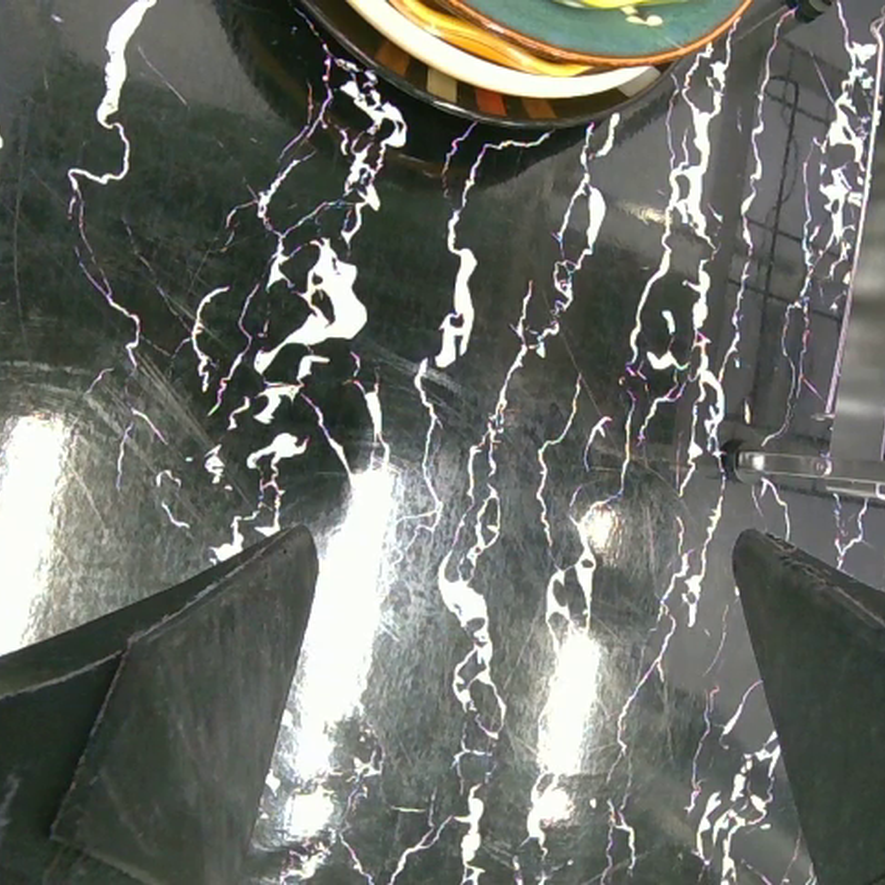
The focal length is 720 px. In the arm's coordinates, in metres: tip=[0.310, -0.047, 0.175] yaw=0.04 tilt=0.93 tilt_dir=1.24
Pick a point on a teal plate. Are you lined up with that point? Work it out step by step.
Teal plate: at (637, 35)
Spot straight below the gripper: (357, 484)
Offset right in the picture ≈ 0.078 m
Offset up in the picture ≈ 0.162 m
Picture right, in the arm's axes = (cos(yaw), sin(yaw)) = (cos(0.04), sin(0.04)) = (0.999, 0.040)
Picture up, in the arm's axes = (-sin(yaw), cos(yaw)) = (-0.040, 0.999)
Move = offset right × picture right + offset up × picture up = 0.078 × (0.999, 0.040) + 0.162 × (-0.040, 0.999) = (0.071, 0.165) m
Goal = tip + move = (0.310, -0.047) + (0.071, 0.165) = (0.381, 0.118) m
Length of the move = √(0.071² + 0.165²) = 0.180 m
Lined up (within 0.02 m)? 0.180 ≥ 0.02, so no
